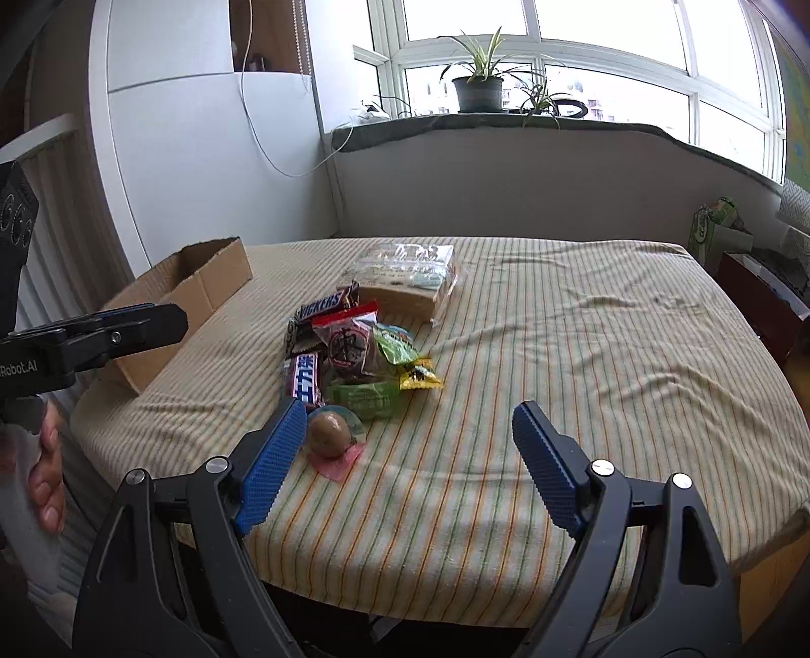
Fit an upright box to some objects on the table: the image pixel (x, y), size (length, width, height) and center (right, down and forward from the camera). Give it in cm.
green snack packet: [378, 399], [4.6, 1.7, 1.7], [-2.7, 4.7, 19.4] cm

